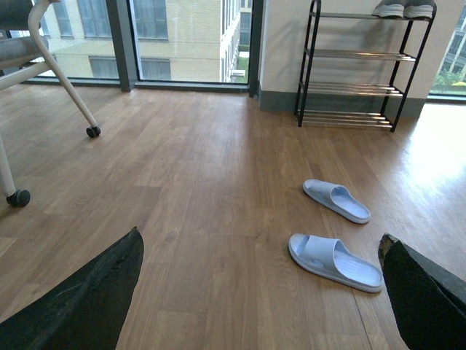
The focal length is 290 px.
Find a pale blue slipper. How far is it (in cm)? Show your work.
Position in the image: (333, 196)
Edge pixels: (306, 180), (370, 216)
Size in pixels = √((370 - 306)² + (216 - 180)²) = 73 px
Real size ≈ 21.9 cm
Distance = focal length × real size / size in pixels = 290 × 21.9 / 73 = 87.0 cm
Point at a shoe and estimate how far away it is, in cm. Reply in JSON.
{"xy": [390, 10], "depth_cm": 128.5}
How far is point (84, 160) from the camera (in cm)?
112.3
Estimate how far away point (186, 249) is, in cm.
74.7
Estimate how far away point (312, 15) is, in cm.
131.5
